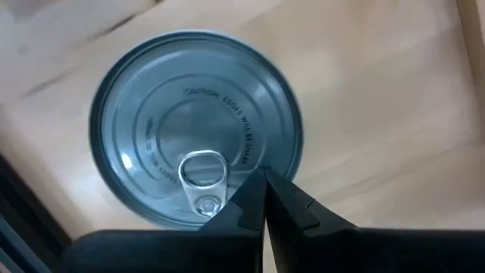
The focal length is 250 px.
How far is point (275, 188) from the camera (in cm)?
8.3
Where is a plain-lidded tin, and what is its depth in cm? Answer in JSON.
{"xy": [194, 95], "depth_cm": 11.3}
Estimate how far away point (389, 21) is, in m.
0.118
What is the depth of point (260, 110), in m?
0.117
